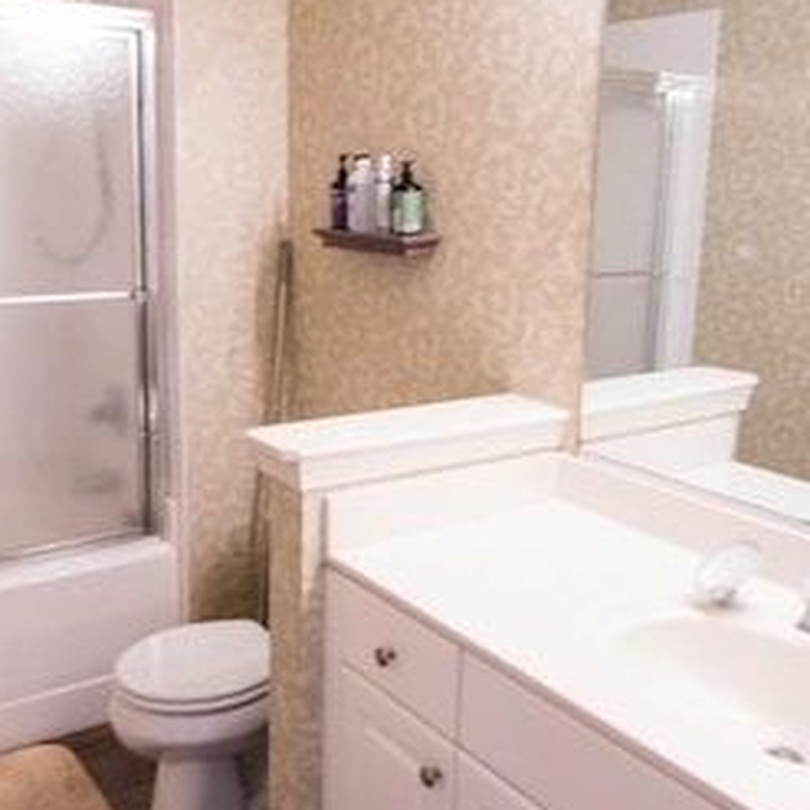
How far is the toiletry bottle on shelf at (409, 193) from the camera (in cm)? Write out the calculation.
Edge pixels: (410, 160), (410, 235)
Real size ≈ 16.5 cm
Size in the image = 235 - 160 = 75 px
Focal length ≈ 960 px
Depth = focal length × real size / size in the image = 960 × 16.5 / 75 = 211.2 cm
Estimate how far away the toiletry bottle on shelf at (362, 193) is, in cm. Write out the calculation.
Edge pixels: (361, 153), (363, 232)
Real size ≈ 18.6 cm
Size in the image = √((363 - 361)² + (232 - 153)²) = 79 px
Depth = focal length × real size / size in the image = 960 × 18.6 / 79 = 226.0 cm
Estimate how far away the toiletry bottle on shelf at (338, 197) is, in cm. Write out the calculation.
Edge pixels: (341, 154), (341, 231)
Real size ≈ 18.6 cm
Size in the image = 231 - 154 = 77 px
Depth = focal length × real size / size in the image = 960 × 18.6 / 77 = 231.9 cm
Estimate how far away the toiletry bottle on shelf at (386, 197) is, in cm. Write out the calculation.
Edge pixels: (386, 151), (386, 232)
Real size ≈ 18.6 cm
Size in the image = 232 - 151 = 81 px
Depth = focal length × real size / size in the image = 960 × 18.6 / 81 = 220.4 cm
